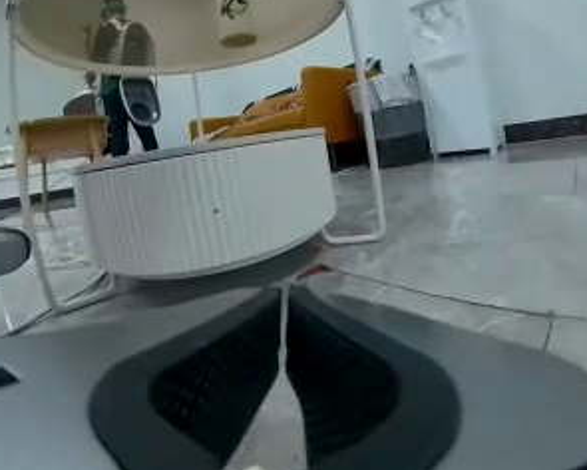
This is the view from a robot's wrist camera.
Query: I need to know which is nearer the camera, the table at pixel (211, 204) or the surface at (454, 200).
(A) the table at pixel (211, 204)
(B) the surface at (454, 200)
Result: A
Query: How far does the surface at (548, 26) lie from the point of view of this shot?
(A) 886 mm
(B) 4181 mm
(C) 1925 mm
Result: A
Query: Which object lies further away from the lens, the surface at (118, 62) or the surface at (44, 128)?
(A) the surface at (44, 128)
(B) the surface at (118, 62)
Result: A
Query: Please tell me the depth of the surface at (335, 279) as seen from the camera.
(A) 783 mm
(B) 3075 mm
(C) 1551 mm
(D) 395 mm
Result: D
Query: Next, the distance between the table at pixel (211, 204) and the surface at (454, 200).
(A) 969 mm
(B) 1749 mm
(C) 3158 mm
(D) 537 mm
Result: D
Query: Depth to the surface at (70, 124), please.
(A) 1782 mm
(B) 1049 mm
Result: B
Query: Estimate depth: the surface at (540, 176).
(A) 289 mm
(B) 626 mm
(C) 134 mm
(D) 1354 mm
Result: B
